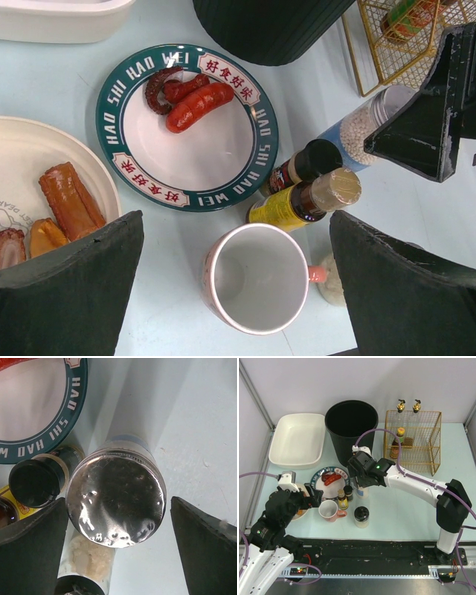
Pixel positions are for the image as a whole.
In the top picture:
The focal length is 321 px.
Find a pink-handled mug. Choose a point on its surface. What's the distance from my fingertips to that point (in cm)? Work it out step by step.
Where the fingertips would meet: pixel (235, 219), depth ≈ 14.9 cm
Pink-handled mug: pixel (256, 278), depth ≈ 30.8 cm
Ahead = object depth - fingertip depth = 30.8 - 14.9 = 15.9 cm
Right of the fingertips ≈ 1.8 cm
Down from the fingertips ≈ 7.8 cm
Distance = √(ahead² + right² + down²) = √(15.9² + 1.8² + 7.8²) = 17.8 cm
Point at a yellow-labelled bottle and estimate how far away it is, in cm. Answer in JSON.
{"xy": [301, 204], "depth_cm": 26.2}
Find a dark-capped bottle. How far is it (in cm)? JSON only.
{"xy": [306, 163], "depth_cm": 28.8}
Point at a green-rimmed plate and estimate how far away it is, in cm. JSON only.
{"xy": [219, 148], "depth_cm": 36.9}
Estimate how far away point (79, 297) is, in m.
0.09
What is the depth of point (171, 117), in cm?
33.8
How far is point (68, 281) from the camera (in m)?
0.08
